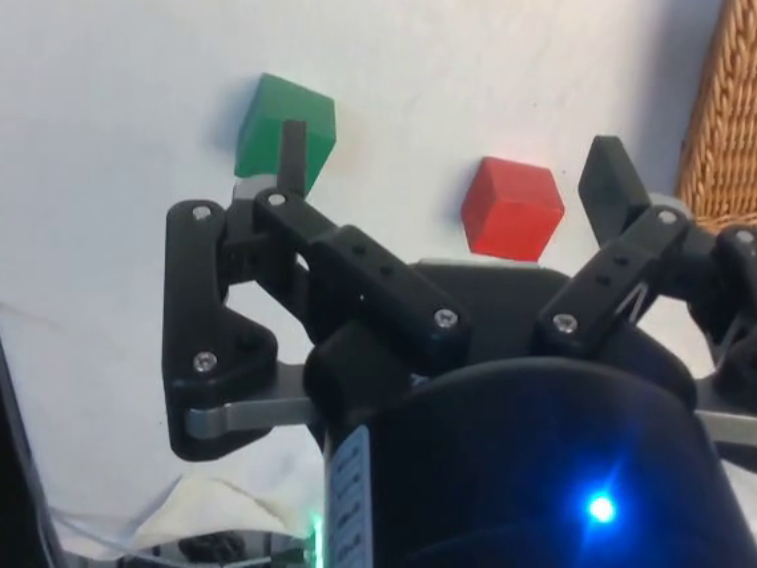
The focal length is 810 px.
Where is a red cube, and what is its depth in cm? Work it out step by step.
Position in the image: (512, 209)
Edges: (464, 201), (559, 221)
Size in pixels = √((559 - 464)² + (221 - 201)²) = 97 px
Real size ≈ 7.0 cm
Distance = focal length × real size / size in pixels = 810 × 7.0 / 97 = 58.5 cm
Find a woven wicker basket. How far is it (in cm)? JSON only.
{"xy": [725, 165], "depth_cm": 55.6}
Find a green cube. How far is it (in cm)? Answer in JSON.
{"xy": [280, 101], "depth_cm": 49.7}
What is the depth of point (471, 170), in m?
0.572
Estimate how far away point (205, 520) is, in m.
0.837
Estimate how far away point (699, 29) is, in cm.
50.7
